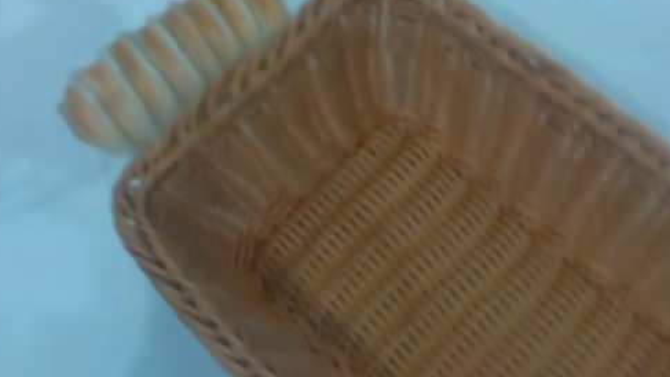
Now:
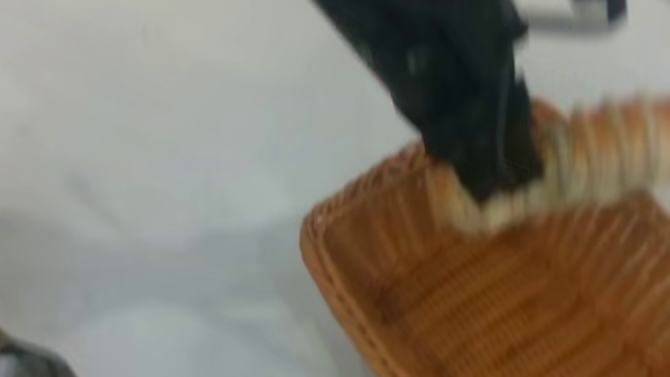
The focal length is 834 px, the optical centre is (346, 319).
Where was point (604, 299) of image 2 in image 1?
[532, 206]
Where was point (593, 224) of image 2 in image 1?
[502, 116]
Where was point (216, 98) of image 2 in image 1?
[24, 24]
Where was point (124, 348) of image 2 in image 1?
out of view
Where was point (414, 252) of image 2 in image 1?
[289, 187]
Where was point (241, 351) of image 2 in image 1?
[99, 350]
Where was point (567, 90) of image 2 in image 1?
out of view
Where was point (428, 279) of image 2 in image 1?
[312, 219]
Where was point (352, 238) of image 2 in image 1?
[194, 193]
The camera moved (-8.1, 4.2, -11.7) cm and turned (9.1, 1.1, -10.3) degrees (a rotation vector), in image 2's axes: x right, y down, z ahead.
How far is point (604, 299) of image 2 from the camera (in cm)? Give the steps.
Match in image 1: (532, 206)
Lens distortion: small
Without the rotation = (532, 206) rotated by (-9.1, -1.1, 10.3) degrees = (520, 372)
Shift in x = 520 − 604 = -84 px
Pixels from centre = 520 − 346 = 174 px
Depth = (focal length × move right − pixels from centre × move ahead) / shift = (834 × (-8.1) − 174 × (-11.7)) / (-84) = (-6755.4 − (-2035.8)) / (-84) = -4719.6 / (-84) = 56.2 cm
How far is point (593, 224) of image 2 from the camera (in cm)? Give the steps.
Match in image 1: (502, 116)
Lens distortion: small
Without the rotation = (502, 116) rotated by (-9.1, -1.1, 10.3) degrees = (503, 281)
Shift in x = 503 − 593 = -90 px
Pixels from centre = 503 − 346 = 157 px
Depth = (focal length × move right − pixels from centre × move ahead) / shift = (834 × (-8.1) − 157 × (-11.7)) / (-90) = (-6755.4 − (-1836.9)) / (-90) = -4918.5 / (-90) = 54.6 cm
